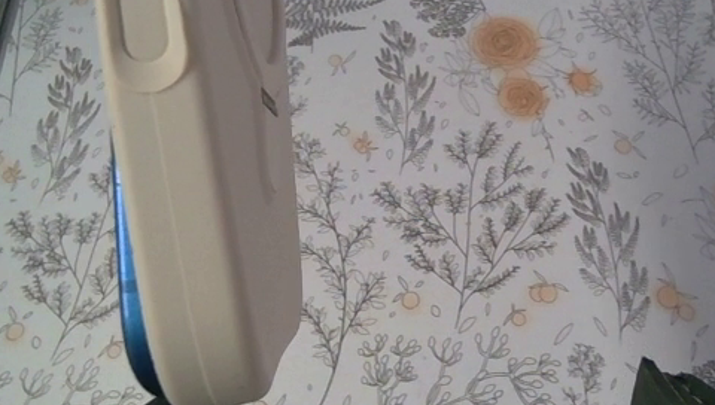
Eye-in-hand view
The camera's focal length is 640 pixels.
From where this photo was taken, how far away is the spot at <106, 183> in centimeters? Number only.

37.9

What's the range from the camera to the spot at <572, 177> in centimeters? Number only.

34.4

Is it the spot at <362, 5> or the spot at <136, 323> that's closer to the camera?

spot at <136, 323>

I wonder if the spot at <264, 311> is further away from the camera than the spot at <647, 87>. True or false?

False

please estimate depth for the spot at <368, 276>
Report lengths in centimeters. Number only.

33.5

Roughly how far is the spot at <106, 183> from the spot at <264, 311> in the actual scene in centimeters? Number only.

32.2

how far apart the spot at <136, 323> and the spot at <647, 87>
Report lengths in centimeters. Number only.

35.6

Measure how far the spot at <362, 5> and the spot at <368, 276> are from each other. Report lengths in centimeters. Number only.

18.4

